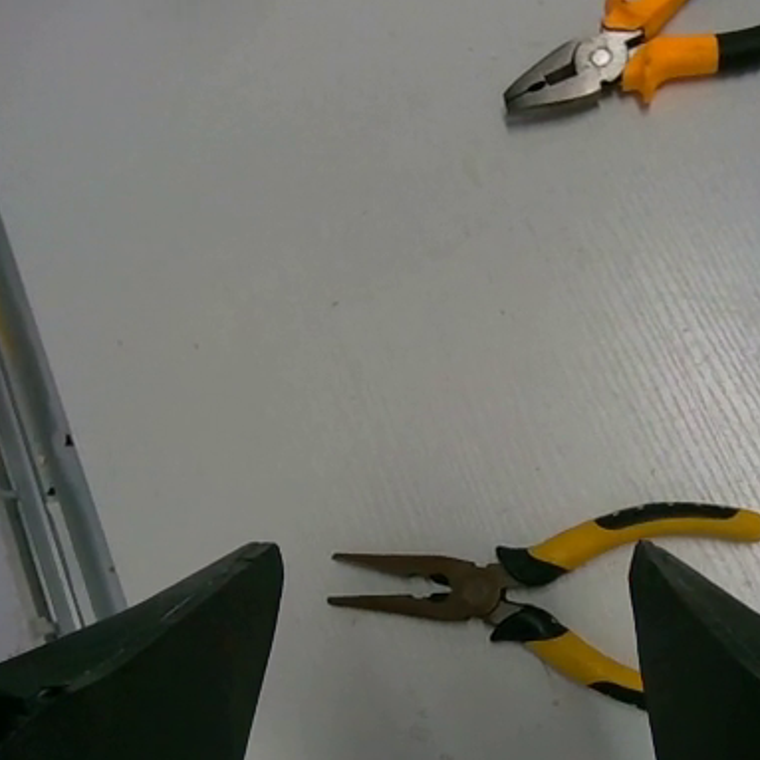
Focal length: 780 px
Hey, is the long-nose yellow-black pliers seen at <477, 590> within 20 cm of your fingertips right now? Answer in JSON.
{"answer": true}
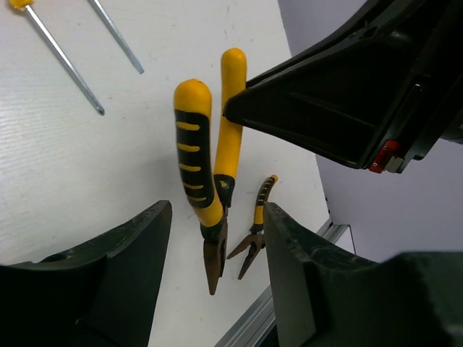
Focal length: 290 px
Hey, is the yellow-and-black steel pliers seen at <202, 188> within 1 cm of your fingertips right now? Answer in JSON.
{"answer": false}
